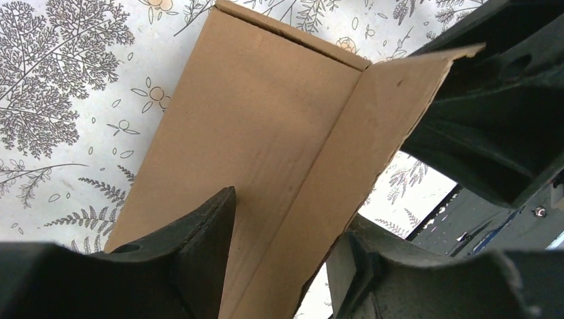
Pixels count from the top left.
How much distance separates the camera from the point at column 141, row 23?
0.192 m.
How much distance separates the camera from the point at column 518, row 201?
0.117 m.
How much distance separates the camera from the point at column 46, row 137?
0.197 m.
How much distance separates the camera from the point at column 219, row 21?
0.152 m.
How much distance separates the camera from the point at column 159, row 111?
0.205 m.
